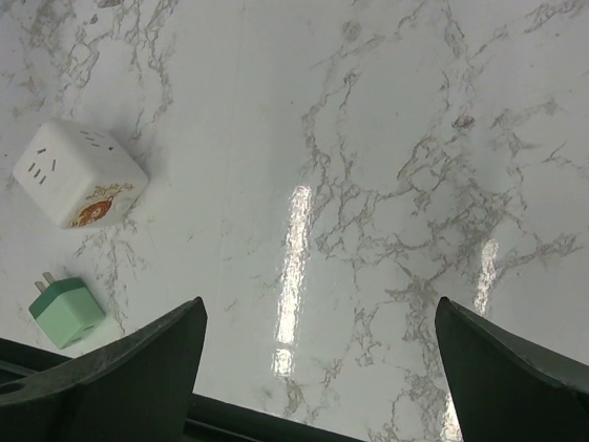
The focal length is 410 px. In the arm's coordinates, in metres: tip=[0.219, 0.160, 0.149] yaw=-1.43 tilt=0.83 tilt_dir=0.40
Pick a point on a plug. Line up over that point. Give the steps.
Plug: pixel (66, 312)
Spot straight below the gripper: (377, 269)
Error right in the image ≈ -0.244 m
Error up in the image ≈ -0.036 m
Image right, in the arm's axes = (cos(yaw), sin(yaw)) = (cos(-1.43), sin(-1.43)) = (0.140, -0.990)
Image up, in the arm's axes = (-sin(yaw), cos(yaw)) = (0.990, 0.140)
Move = error right × image right + error up × image up = -0.244 × (0.140, -0.990) + (-0.036) × (0.990, 0.140) = (-0.070, 0.237) m
Target = tip + move = (0.219, 0.160) + (-0.070, 0.237) = (0.149, 0.397) m
Length of the move = √((-0.070)² + 0.237²) = 0.247 m
Lined up to begin with (within 0.02 m)? 0.247 ≥ 0.02, so no
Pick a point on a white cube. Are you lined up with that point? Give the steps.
White cube: pixel (76, 170)
Spot straight below the gripper: (377, 269)
Error right in the image ≈ -0.190 m
Error up in the image ≈ 0.068 m
Image right, in the arm's axes = (cos(yaw), sin(yaw)) = (cos(-1.43), sin(-1.43)) = (0.140, -0.990)
Image up, in the arm's axes = (-sin(yaw), cos(yaw)) = (0.990, 0.140)
Move = error right × image right + error up × image up = -0.190 × (0.140, -0.990) + 0.068 × (0.990, 0.140) = (0.041, 0.198) m
Target = tip + move = (0.219, 0.160) + (0.041, 0.198) = (0.260, 0.358) m
Length of the move = √(0.041² + 0.198²) = 0.202 m
Lined up (within 0.02 m)? 0.202 ≥ 0.02, so no
